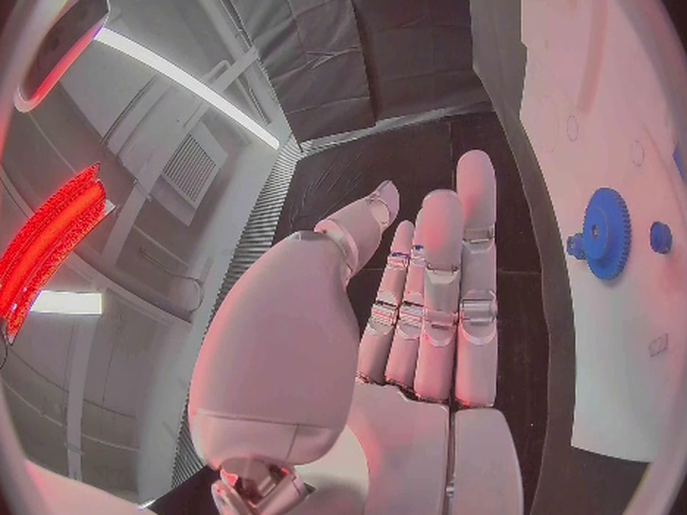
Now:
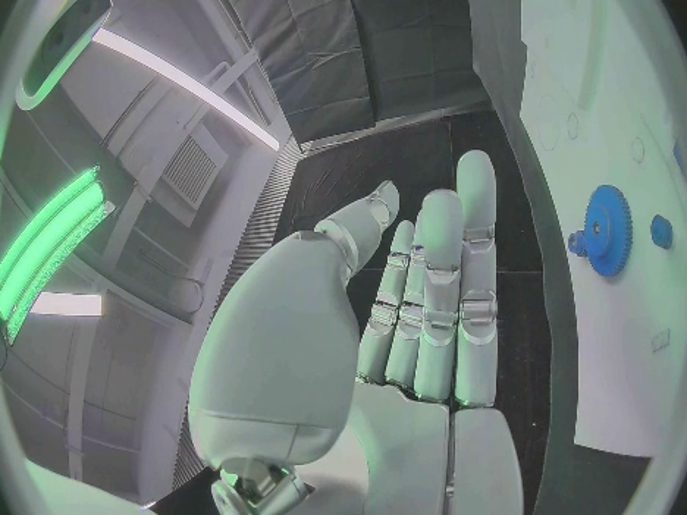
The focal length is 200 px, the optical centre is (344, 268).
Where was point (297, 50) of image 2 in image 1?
[297, 49]
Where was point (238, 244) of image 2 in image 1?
[238, 243]
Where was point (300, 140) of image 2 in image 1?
[299, 139]
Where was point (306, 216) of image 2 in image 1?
[305, 215]
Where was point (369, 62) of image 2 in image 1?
[369, 61]
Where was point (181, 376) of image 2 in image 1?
[180, 374]
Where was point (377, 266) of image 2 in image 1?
[377, 266]
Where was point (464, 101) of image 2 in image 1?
[464, 102]
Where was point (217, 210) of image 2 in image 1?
[217, 209]
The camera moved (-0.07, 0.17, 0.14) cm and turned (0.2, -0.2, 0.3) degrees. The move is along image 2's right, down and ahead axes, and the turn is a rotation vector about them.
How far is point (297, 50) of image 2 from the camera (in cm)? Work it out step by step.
Same point in image 1: (297, 49)
Lens distortion: too large to triangulate
Estimated depth ≈ 89.4 cm
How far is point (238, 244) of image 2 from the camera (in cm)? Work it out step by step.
Same point in image 1: (238, 243)
Lens distortion: too large to triangulate
Estimated depth ≈ 141.1 cm
